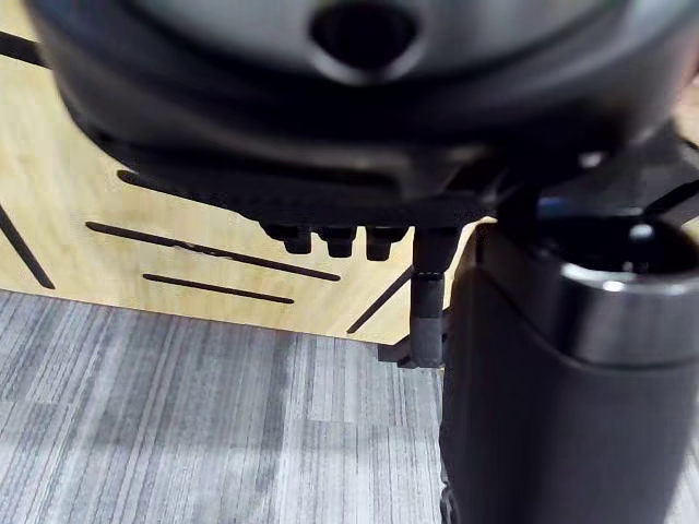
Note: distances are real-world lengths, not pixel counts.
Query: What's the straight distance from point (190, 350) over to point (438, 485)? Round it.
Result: About 54 cm.
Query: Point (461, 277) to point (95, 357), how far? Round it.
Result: About 65 cm.
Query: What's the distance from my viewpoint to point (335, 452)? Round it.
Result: About 60 cm.
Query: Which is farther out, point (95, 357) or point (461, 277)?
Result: Point (95, 357).
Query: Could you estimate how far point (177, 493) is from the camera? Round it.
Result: About 48 cm.
